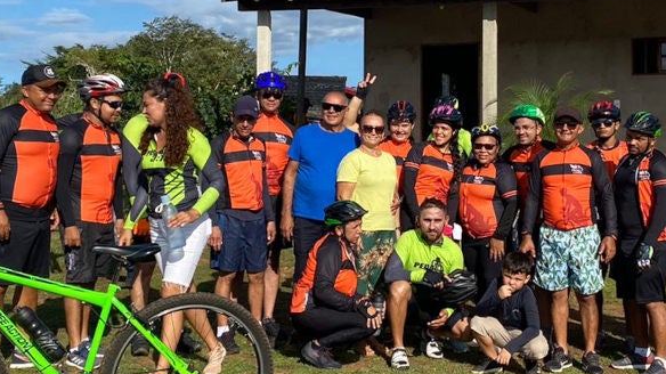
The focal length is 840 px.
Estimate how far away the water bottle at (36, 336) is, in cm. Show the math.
Opposite edges: (16, 306), (61, 359)
Real size: about 30.2 cm
Size in pixels = sqrt((61 - 16)^2 + (359 - 306)^2) = 70 px
Distance from the camera = focal length * real size / size in pixels = 840 * 30.2 / 70 = 362.4 cm
